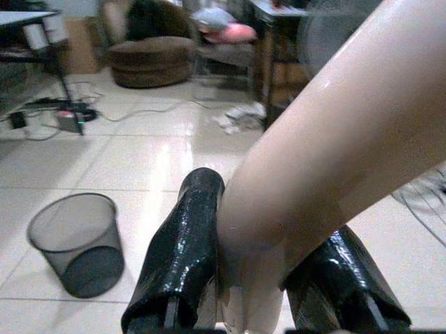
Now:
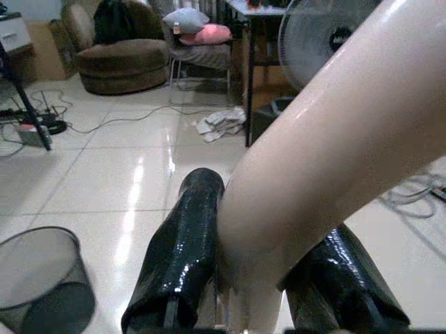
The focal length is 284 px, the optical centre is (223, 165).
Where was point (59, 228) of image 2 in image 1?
[98, 197]
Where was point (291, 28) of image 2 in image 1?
[311, 28]
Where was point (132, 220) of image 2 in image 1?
[158, 199]
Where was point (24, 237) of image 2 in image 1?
[68, 202]
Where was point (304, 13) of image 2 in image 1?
[324, 14]
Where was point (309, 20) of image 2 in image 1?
[329, 21]
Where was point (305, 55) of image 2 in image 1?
[324, 53]
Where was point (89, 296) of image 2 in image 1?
[120, 258]
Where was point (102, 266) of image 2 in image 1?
[130, 236]
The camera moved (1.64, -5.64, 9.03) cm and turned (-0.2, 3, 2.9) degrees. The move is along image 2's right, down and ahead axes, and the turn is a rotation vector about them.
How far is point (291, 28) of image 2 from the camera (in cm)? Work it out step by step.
In image 1: (311, 28)
Lens distortion: small
Without the rotation = (311, 28) rotated by (0.2, -3, -2.9) degrees = (288, 25)
Disparity in x = 288 - 291 = -3 px, too small to triangulate
Depth by eye: about 95.6 cm
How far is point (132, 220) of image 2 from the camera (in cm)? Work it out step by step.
In image 1: (158, 199)
Lens distortion: small
Without the rotation = (158, 199) rotated by (0.2, -3, -2.9) degrees = (144, 202)
Disparity in y = 202 - 220 = -18 px
Pixels from centre = 202 - 165 = 37 px
Depth = (focal length * move down - pixels from centre * move ahead) / disparity = (284 * (-5.64) - 37 * 9.03) / (-18) = (-1601.76 - 334.11) / (-18) = -1935.87 / (-18) = 107.5 cm
